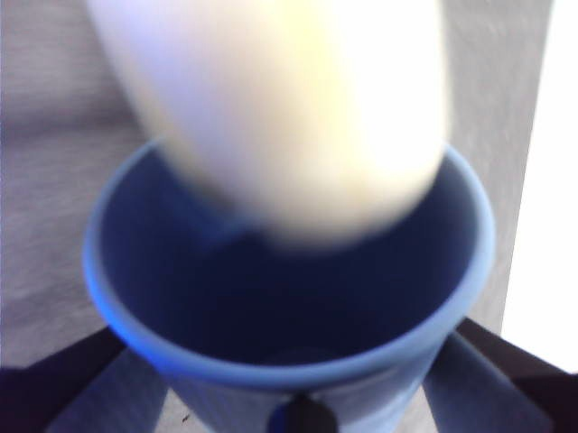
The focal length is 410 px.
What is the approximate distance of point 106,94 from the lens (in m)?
0.157

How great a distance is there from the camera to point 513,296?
76.1cm

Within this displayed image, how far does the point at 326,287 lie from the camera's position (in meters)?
0.138

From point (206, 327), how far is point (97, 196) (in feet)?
0.254

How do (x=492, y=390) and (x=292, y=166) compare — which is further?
(x=292, y=166)

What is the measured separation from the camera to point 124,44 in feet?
0.515

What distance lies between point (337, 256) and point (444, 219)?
43 millimetres

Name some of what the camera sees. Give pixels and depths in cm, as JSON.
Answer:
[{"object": "blurred sponge", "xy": [271, 117], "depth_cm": 11.5}, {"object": "cup", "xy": [289, 308], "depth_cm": 14.7}]

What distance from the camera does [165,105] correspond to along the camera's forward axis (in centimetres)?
17.5

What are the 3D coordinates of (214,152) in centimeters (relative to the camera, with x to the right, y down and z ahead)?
(-2.4, -1.8, 11.7)

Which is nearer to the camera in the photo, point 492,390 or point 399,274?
point 492,390

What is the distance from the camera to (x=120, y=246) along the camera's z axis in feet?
0.276

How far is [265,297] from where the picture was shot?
0.462 ft

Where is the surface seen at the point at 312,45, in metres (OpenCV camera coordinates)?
(0.005, -0.048, 0.116)

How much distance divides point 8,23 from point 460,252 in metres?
0.149

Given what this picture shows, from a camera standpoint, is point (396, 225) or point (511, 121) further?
point (511, 121)

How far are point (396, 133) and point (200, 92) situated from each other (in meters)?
0.062

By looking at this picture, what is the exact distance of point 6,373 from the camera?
0.067 metres
